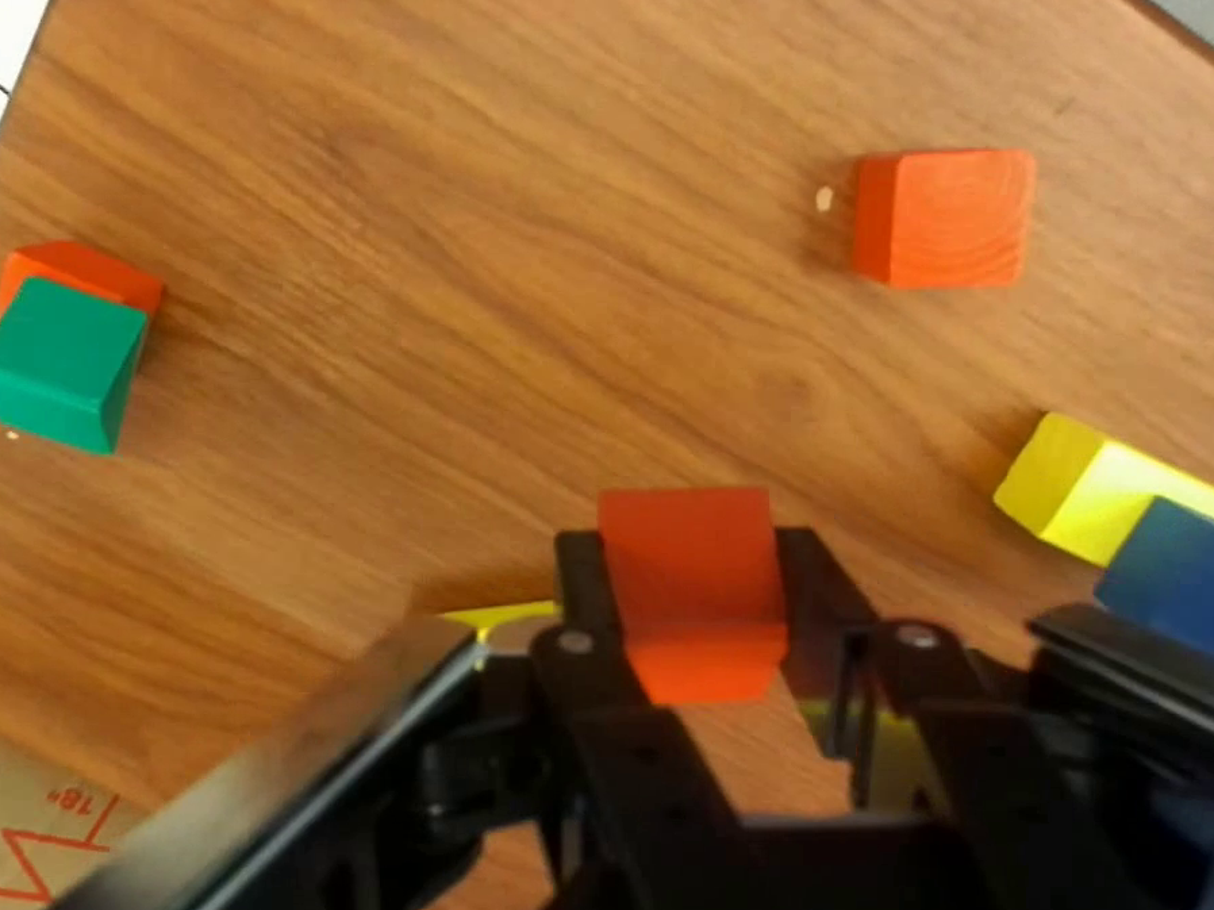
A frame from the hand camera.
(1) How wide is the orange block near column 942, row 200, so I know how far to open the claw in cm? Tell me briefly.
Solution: About 3.9 centimetres across.
